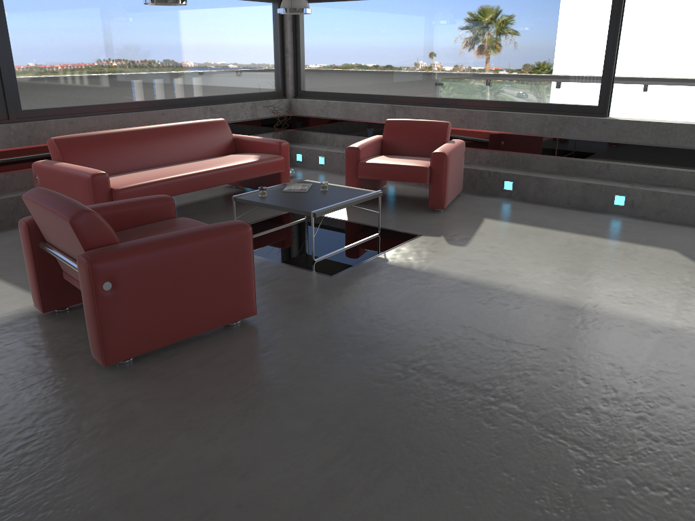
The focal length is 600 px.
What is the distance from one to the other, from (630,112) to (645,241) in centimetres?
397

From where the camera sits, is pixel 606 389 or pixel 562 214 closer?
pixel 606 389

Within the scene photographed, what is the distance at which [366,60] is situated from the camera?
28.3 feet

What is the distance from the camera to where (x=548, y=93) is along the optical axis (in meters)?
7.24

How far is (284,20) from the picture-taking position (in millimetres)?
9051

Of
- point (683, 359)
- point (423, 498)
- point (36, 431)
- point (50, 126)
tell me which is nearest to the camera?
point (423, 498)

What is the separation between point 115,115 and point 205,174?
1.77 m

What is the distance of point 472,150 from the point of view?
7.81 m

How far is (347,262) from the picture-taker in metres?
5.07

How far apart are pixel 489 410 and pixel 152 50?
6391 mm

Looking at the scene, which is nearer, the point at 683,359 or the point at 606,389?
the point at 606,389

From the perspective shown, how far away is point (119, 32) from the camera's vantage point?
705 centimetres

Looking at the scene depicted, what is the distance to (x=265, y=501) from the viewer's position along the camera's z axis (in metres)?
2.38

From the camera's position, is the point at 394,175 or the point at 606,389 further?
the point at 394,175

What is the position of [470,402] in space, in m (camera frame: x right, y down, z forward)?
(0.62, 0.72, 3.05)

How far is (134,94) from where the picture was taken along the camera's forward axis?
7.37 metres

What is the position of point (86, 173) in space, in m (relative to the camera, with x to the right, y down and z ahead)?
(-2.29, -0.77, 5.29)

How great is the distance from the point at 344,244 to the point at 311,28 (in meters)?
4.86

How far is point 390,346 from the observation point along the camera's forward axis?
3.62m

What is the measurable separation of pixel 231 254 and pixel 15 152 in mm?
3893

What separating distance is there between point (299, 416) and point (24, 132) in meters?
5.03

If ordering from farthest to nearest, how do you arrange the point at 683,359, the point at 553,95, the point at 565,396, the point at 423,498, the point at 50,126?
the point at 553,95
the point at 50,126
the point at 683,359
the point at 565,396
the point at 423,498

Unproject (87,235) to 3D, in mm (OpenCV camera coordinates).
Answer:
(-1397, -133, 3231)
